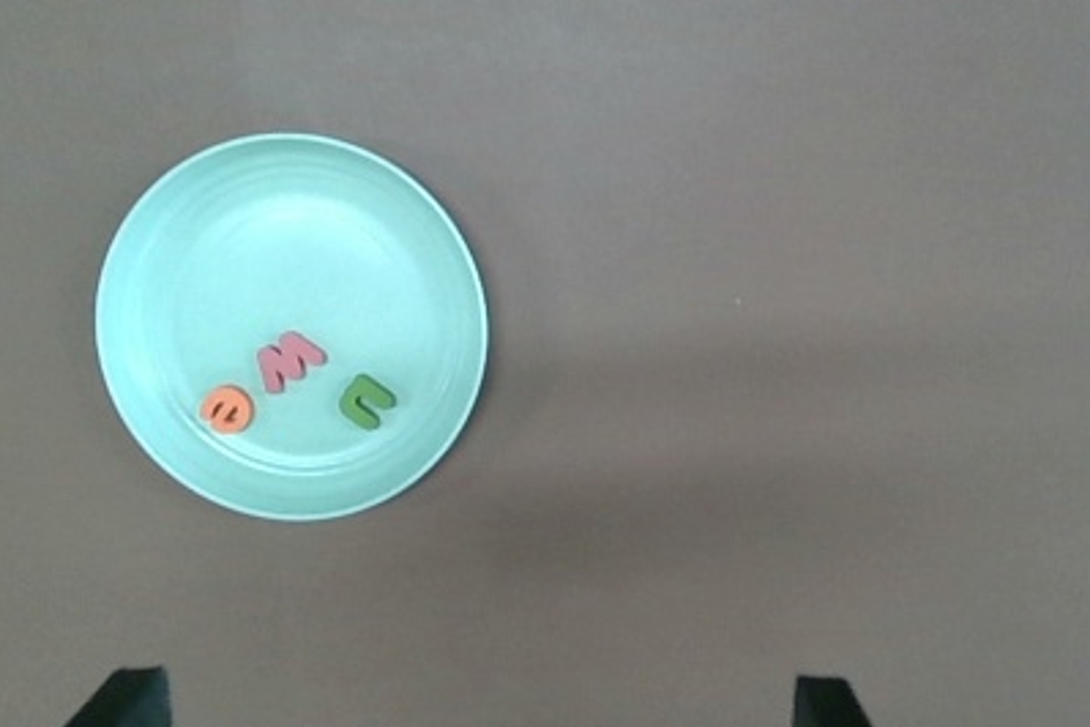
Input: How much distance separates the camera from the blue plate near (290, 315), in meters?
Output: Approx. 0.554 m
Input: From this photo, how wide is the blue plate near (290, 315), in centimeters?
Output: Approx. 19.7 cm
